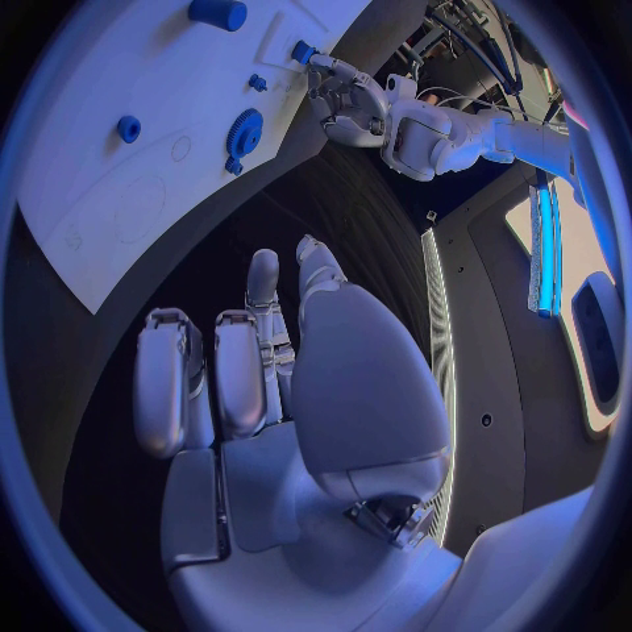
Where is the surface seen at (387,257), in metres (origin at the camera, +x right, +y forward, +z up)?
(0.693, 1.484, 0.424)

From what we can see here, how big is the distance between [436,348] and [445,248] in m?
1.439

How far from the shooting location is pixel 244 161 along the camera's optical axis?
242 mm

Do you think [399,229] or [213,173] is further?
[399,229]

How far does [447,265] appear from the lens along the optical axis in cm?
220.7

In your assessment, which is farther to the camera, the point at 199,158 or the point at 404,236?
the point at 404,236

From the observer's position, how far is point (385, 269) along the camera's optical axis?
138.4 centimetres

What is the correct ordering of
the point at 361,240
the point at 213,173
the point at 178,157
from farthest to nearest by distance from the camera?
1. the point at 361,240
2. the point at 213,173
3. the point at 178,157

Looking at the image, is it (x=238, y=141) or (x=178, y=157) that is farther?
(x=238, y=141)

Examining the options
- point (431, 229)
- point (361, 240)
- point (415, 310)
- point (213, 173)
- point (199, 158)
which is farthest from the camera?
point (431, 229)

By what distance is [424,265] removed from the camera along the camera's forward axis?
8.051ft

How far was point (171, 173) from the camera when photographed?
125mm

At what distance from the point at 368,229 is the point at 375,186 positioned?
0.880 m

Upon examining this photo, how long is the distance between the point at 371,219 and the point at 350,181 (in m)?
0.337

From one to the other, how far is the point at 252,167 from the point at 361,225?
117.8 centimetres

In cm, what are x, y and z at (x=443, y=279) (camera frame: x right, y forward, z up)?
(197.5, 220.3, 43.3)

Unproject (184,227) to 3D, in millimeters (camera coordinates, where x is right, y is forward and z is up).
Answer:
(-208, 235, 117)

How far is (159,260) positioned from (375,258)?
1369mm

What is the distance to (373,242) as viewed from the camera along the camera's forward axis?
4.453 feet

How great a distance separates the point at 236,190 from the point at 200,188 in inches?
5.73

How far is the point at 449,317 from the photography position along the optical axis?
6.337ft

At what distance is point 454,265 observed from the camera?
2073 millimetres

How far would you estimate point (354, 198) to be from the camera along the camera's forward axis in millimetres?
1350
